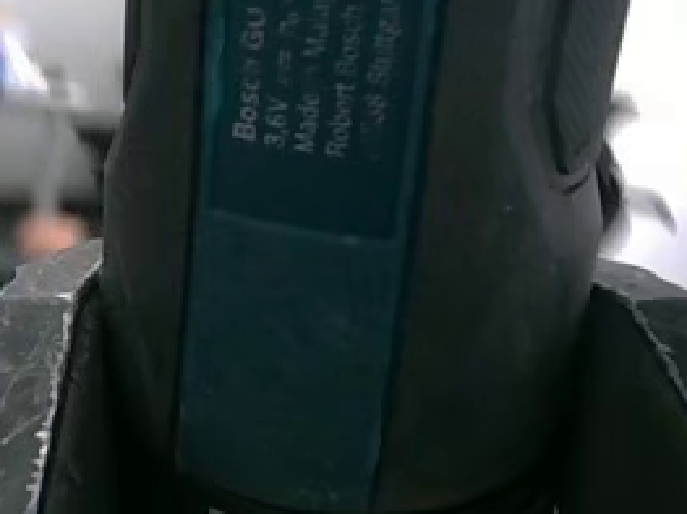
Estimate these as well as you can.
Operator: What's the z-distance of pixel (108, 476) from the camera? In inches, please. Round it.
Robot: 3
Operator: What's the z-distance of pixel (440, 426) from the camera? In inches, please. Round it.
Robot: 3
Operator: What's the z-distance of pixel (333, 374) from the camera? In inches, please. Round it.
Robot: 3
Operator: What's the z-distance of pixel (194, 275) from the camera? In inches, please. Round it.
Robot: 3
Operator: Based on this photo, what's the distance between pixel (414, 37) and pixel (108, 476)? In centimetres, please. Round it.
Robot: 4
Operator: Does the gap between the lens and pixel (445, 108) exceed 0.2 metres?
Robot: nope
